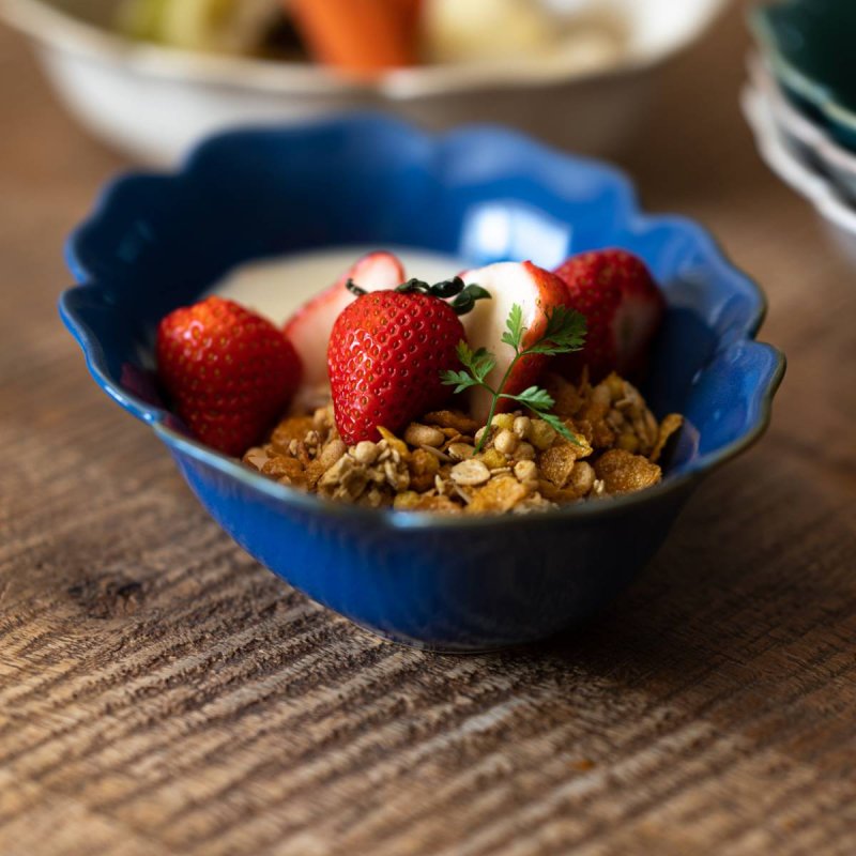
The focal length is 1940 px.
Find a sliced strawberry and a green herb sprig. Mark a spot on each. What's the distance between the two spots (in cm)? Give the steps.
Sliced strawberry: at (493, 317), depth ~ 39.7 cm
Green herb sprig: at (513, 336), depth ~ 38.4 cm
Difference in the image plane ~ 0.6 cm
Depth difference = 39.7 - 38.4 = 1.3 cm
Distance = sqrt(difference in the image plane**2 + depth difference**2) = sqrt(0.6**2 + 1.3**2) = 1.4 cm
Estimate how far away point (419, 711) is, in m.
0.378
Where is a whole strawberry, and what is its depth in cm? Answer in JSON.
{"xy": [394, 354], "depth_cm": 38.0}
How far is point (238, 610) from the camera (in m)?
0.405
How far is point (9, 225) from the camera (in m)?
0.568
